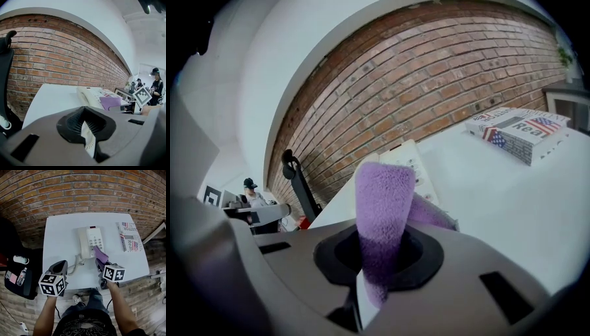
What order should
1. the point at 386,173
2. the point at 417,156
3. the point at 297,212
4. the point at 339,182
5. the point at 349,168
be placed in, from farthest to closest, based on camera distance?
the point at 297,212
the point at 339,182
the point at 349,168
the point at 417,156
the point at 386,173

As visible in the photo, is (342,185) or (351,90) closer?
(351,90)

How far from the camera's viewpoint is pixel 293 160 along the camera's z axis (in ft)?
2.082

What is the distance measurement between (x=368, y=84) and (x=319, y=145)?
507 millimetres

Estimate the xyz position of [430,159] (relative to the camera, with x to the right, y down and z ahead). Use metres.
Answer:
(0.142, -0.021, 0.270)

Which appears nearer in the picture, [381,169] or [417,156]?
[381,169]

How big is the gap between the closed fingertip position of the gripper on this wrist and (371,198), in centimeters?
5.7

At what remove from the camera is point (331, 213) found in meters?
0.300

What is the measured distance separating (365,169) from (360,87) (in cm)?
53.9

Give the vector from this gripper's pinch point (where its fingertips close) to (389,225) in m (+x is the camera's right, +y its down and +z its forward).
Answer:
(0.012, -0.016, -0.050)

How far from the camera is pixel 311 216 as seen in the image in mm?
612

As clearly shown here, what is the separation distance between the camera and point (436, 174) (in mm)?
201

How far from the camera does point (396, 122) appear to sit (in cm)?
45.6

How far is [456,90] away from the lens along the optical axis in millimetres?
320

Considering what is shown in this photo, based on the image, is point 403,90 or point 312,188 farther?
point 312,188

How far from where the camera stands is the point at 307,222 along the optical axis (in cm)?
109.3

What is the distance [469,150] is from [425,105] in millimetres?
310

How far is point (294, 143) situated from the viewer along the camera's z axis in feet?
2.242

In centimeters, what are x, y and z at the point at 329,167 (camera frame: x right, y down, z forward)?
(-39.0, 0.6, 68.9)

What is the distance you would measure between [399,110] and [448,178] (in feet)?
1.282

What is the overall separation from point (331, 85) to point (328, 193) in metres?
0.851

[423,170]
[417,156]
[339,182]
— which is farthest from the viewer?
[339,182]

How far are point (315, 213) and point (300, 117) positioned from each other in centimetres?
67.3

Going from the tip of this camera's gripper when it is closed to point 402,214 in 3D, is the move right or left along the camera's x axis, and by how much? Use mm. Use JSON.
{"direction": "right", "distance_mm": 21}

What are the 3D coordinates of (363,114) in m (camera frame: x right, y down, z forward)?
(-0.094, -0.267, 0.473)

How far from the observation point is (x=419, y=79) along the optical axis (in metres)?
0.343

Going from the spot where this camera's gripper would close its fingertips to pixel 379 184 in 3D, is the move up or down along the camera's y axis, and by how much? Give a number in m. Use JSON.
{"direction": "up", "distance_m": 0.042}
